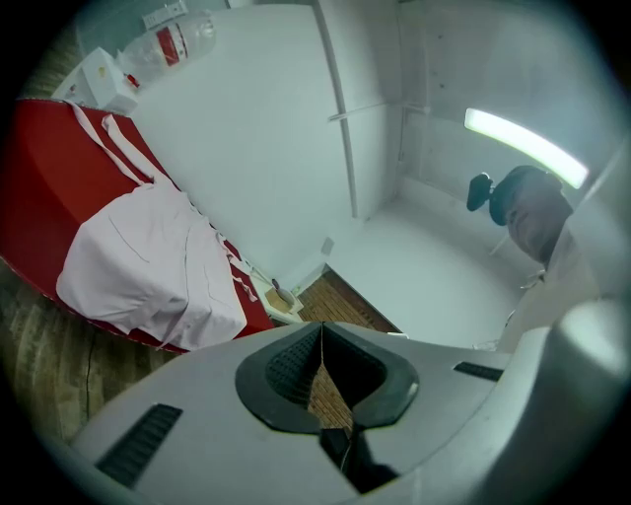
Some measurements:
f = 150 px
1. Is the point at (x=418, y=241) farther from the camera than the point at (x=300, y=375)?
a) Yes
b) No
a
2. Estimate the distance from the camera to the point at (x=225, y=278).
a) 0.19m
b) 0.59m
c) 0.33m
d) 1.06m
b
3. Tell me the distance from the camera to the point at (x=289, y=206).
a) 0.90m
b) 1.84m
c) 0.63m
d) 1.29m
d
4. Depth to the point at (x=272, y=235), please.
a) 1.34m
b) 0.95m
a
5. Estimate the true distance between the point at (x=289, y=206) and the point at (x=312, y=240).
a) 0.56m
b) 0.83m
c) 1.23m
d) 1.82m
a
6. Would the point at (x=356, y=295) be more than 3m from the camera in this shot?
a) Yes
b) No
b
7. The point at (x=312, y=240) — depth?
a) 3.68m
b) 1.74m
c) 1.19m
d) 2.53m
b
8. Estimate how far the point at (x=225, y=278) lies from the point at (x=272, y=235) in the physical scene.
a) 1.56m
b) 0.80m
b
